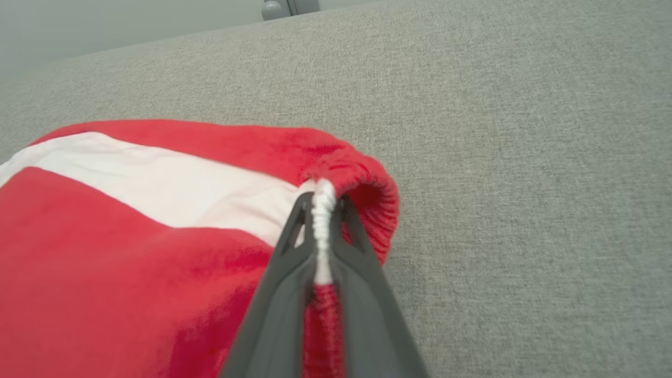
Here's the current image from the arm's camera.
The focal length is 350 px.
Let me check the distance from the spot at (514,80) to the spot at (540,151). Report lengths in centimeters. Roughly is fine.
5 centimetres.
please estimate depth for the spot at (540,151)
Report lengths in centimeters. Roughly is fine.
17 centimetres.
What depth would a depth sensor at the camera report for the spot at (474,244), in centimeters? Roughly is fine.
15 centimetres.
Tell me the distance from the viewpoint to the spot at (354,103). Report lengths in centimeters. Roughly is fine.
21 centimetres.
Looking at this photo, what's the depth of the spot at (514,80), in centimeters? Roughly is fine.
20 centimetres.
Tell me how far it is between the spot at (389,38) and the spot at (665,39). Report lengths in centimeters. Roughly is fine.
16 centimetres.
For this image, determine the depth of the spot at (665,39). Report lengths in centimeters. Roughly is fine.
21 centimetres.
